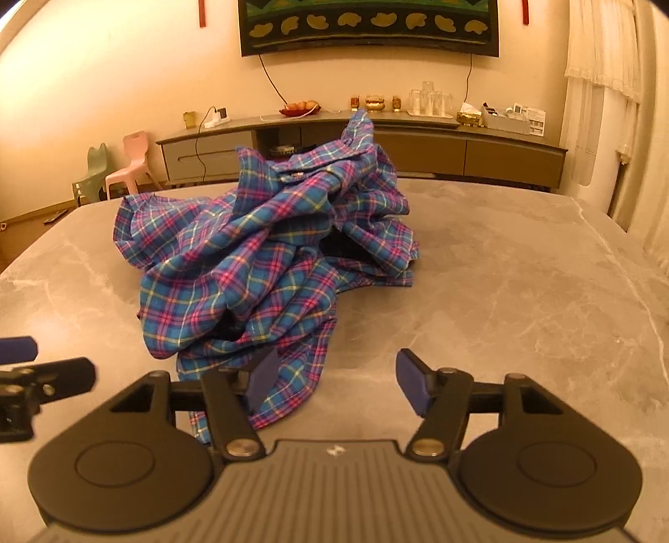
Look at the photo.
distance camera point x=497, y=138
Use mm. 1328 millimeters
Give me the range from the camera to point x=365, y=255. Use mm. 294 millimeters
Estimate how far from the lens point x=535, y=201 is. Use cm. 47.6 centimeters
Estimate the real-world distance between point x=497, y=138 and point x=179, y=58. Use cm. 200.3 centimeters
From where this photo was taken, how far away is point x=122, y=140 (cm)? 180.4 centimeters
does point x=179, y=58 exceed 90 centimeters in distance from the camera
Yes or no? Yes
